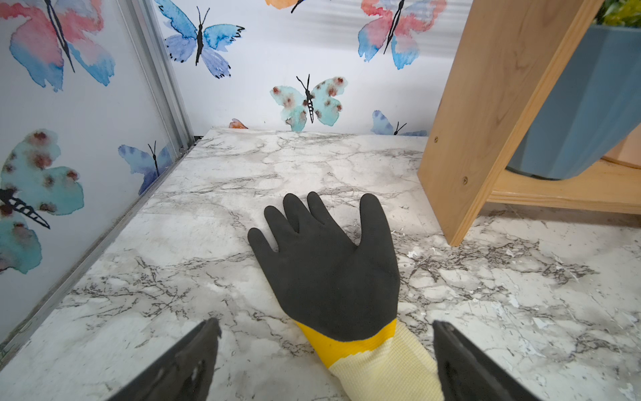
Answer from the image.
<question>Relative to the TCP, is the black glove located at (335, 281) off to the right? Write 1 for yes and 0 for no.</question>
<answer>1</answer>
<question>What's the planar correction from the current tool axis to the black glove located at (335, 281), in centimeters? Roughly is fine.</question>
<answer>You'd move 1 cm to the right and 6 cm down.</answer>
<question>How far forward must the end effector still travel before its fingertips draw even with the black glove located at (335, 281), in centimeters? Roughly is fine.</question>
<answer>9 cm in the pointing direction.</answer>
